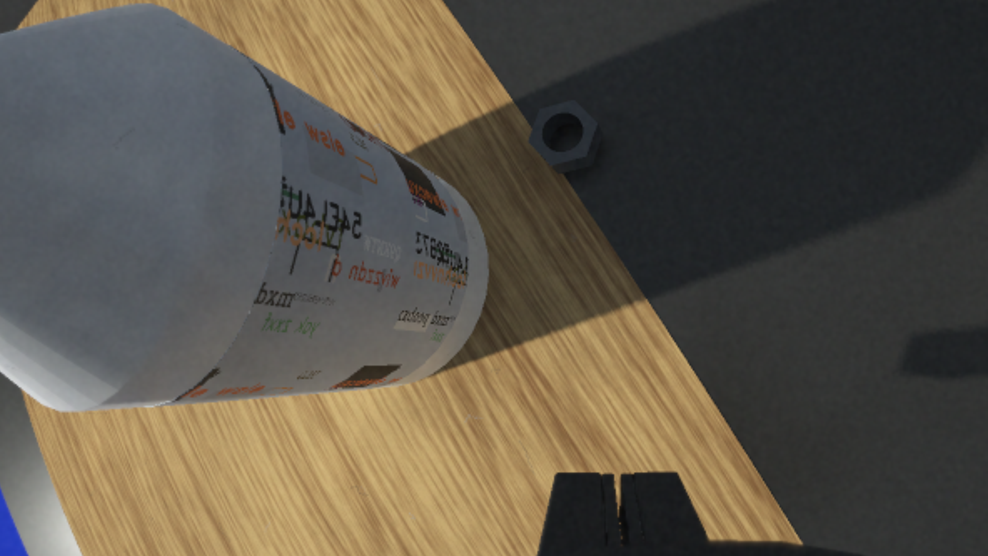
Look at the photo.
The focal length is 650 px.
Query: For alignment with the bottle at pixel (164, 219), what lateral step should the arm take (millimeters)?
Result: left by 55 mm
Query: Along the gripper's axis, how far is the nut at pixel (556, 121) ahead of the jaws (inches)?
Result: 3.0 in
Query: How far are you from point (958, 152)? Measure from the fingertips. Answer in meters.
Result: 0.127 m
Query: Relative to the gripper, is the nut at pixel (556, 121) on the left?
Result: yes
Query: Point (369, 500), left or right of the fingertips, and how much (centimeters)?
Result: left by 6.6 cm
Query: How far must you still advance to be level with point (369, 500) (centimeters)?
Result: 6.3 cm
